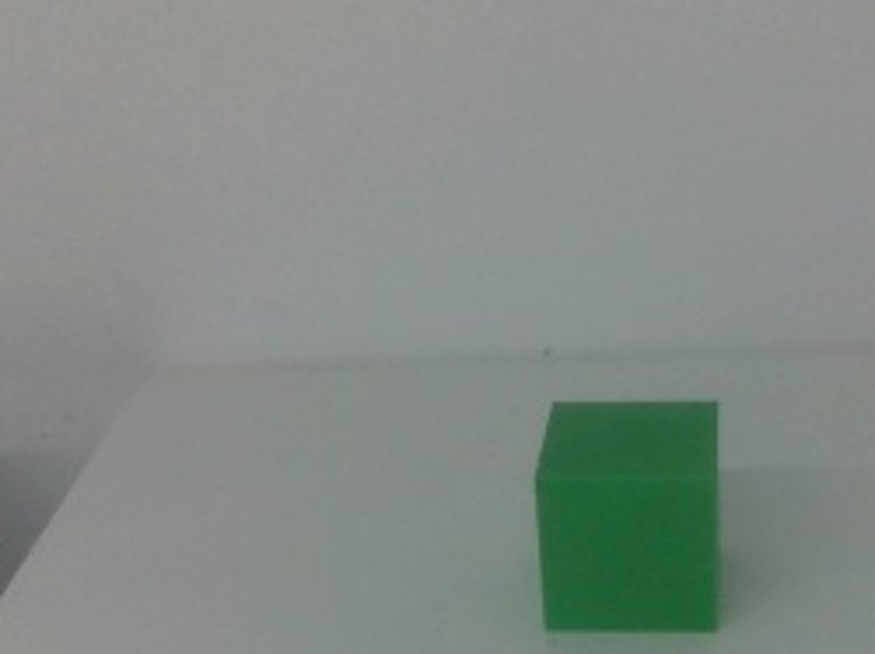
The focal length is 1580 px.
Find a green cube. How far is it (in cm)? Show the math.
Location: (624, 466)
Edge pixels: (626, 403), (626, 631)
Span in the image = 631 - 403 = 228 px
Real span ~ 7.0 cm
Depth = focal length * real span / span in the image = 1580 * 7.0 / 228 = 48.5 cm
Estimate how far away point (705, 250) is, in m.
0.630
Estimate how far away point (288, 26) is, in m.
0.597
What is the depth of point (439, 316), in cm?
65.1
